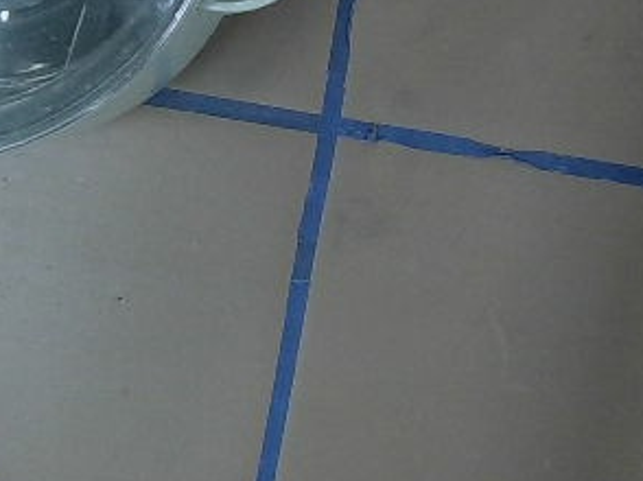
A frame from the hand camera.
Input: Estimate how far from the lens the surface at (x=147, y=232) is. Use mm.
Output: 530
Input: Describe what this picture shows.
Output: A flat greyish-brown surface is marked with two crossing strips of blue tape, and part of a clear, rounded glass-like dish or lid shows in the top left corner.
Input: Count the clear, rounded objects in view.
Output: There is one clear, rounded object in view.
Input: Give the depth of the spot at (x=27, y=5) relative to the camera. Use mm.
Output: 421
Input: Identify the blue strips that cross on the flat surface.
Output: They look like strips of blue tape.
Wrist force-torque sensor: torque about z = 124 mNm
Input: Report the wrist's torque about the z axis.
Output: The torque about the z axis is 124 mNm.
Input: Checking: how far is the surface at (x=405, y=184) from my camera right now (mm)?
Output: 525
